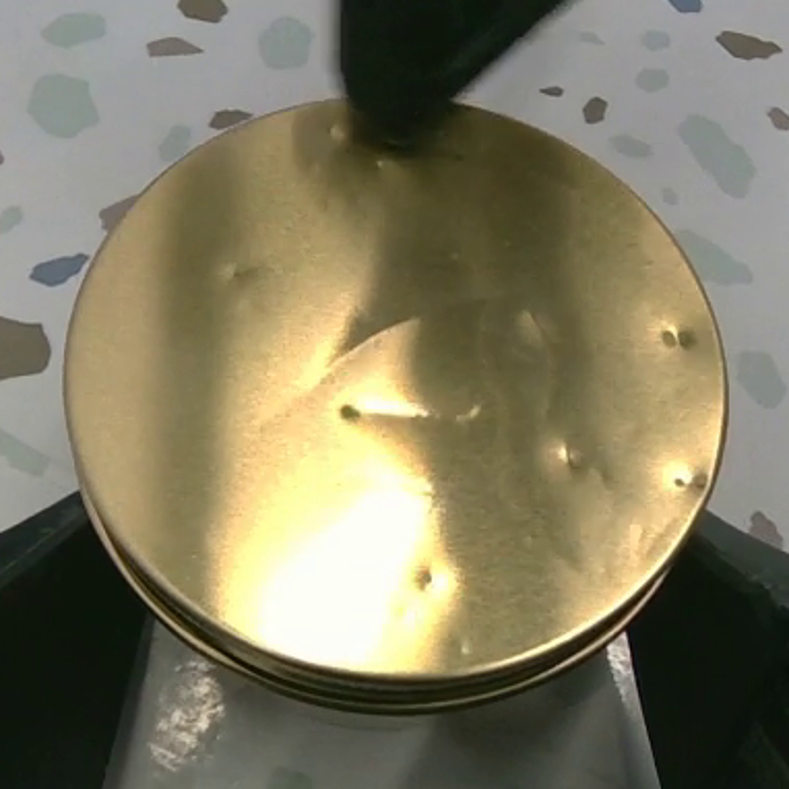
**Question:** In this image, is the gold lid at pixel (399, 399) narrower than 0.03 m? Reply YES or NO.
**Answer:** NO.

